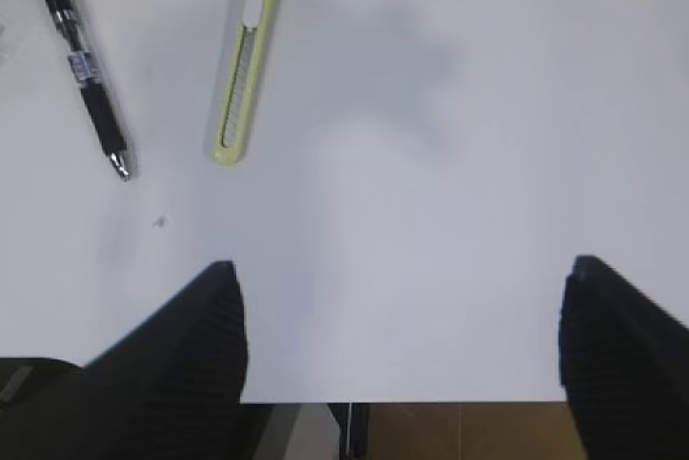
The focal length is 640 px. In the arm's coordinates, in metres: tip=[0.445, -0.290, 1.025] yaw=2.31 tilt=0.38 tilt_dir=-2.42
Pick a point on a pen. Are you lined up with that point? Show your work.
Pen: pixel (82, 63)
Where the gripper would land: (388, 170)
Offset right in the image ≈ -0.161 m
Offset up in the image ≈ 0.058 m
Image right, in the arm's axes = (cos(yaw), sin(yaw)) = (cos(2.31), sin(2.31)) = (-0.674, 0.739)
Image up, in the arm's axes = (-sin(yaw), cos(yaw)) = (-0.739, -0.674)
Move = offset right × image right + offset up × image up = -0.161 × (-0.674, 0.739) + 0.058 × (-0.739, -0.674) = (0.066, -0.158) m
Goal = tip + move = (0.445, -0.290) + (0.066, -0.158) = (0.511, -0.448) m
Length of the move = √(0.066² + (-0.158)²) = 0.171 m
Lined up (within 0.02 m)? 0.171 ≥ 0.02, so no
